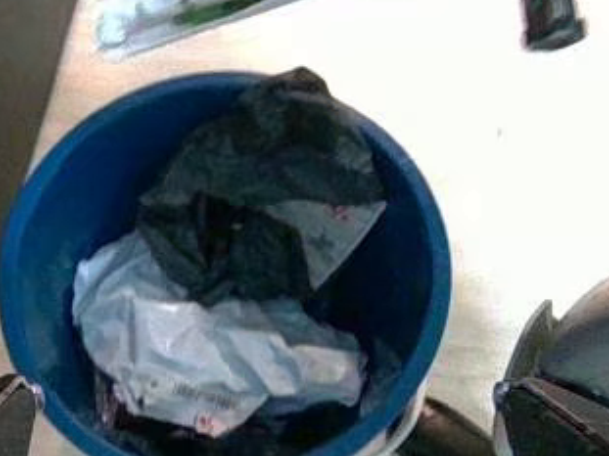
Check if the spot at column 282, row 267 is closer to camera than the spot at column 53, row 413.
=> no
Give me the difference in range between the spot at column 576, row 210 and the black bag at column 257, row 181, the first being farther. (in cm)
=> The spot at column 576, row 210 sits 28.2 centimetres further back.
Quick one: depth of the spot at column 22, row 198? (in cm)
=> The camera is 51.8 centimetres from the spot at column 22, row 198.
Which is closer: the spot at column 12, row 259, the spot at column 206, row 329?
=> The spot at column 12, row 259 is in front.
depth from camera for the spot at column 327, row 243
(in cm)
=> About 58.9 centimetres from the camera.
Distance from the black bag at column 257, row 181 to the spot at column 12, row 259? (in cm)
=> ~17.6 centimetres
How long would a straight line from the spot at column 53, row 413 to the spot at column 576, row 210 be? (in cm)
=> My estimate is 59.3 centimetres.
